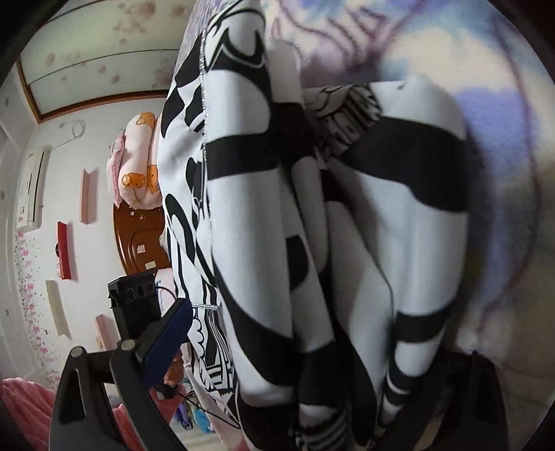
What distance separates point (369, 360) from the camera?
Around 0.068 metres
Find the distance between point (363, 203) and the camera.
Around 0.069 metres
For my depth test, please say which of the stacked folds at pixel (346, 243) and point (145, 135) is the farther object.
Point (145, 135)
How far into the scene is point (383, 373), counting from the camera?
Around 0.069 metres
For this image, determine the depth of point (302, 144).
Around 0.069 metres
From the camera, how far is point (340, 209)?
Around 0.074 metres
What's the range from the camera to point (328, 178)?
Around 0.078 metres
